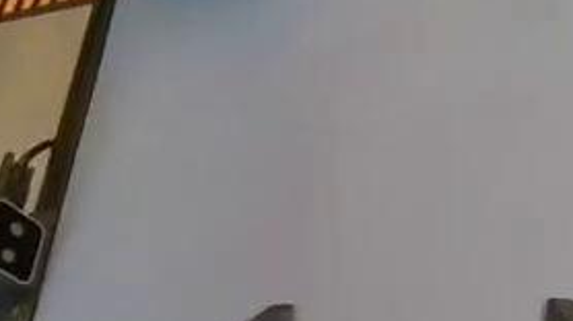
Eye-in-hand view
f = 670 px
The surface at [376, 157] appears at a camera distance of 40.1 centimeters.
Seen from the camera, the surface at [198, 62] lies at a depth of 49.9 centimeters.
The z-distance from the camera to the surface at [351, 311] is 35.1 centimeters.
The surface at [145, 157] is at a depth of 46.4 centimeters.
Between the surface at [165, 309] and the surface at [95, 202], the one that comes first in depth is the surface at [165, 309].
